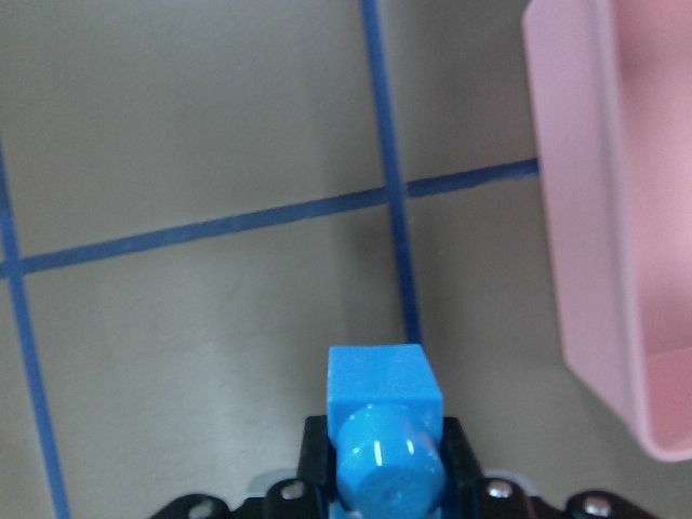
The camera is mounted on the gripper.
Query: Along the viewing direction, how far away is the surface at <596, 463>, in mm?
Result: 320
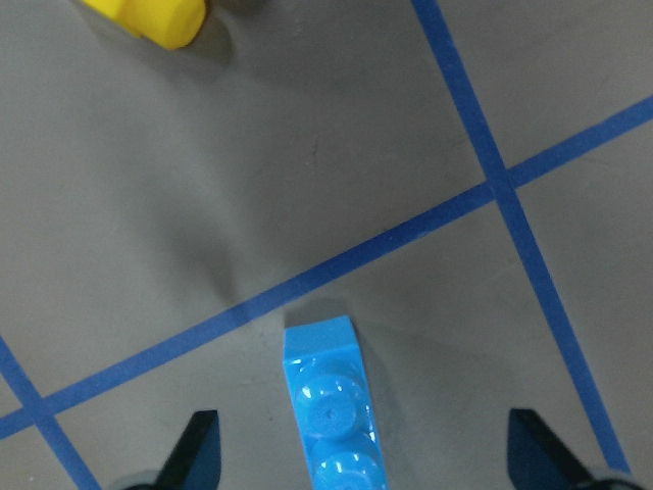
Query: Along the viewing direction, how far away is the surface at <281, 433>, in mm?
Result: 229
